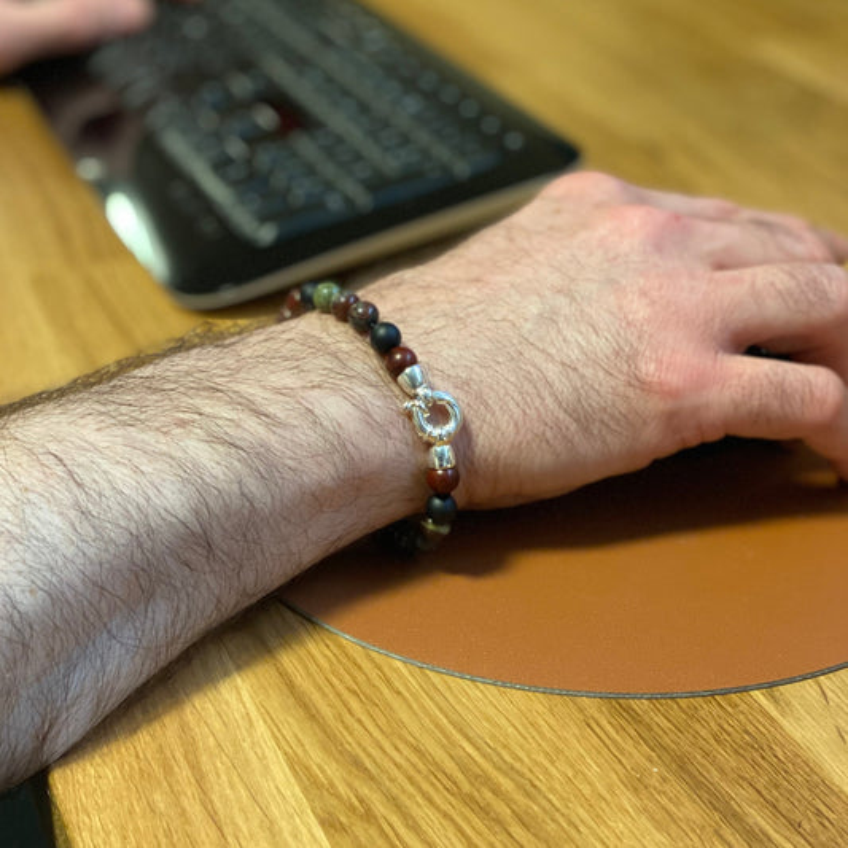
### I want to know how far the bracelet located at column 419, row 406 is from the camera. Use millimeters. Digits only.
371

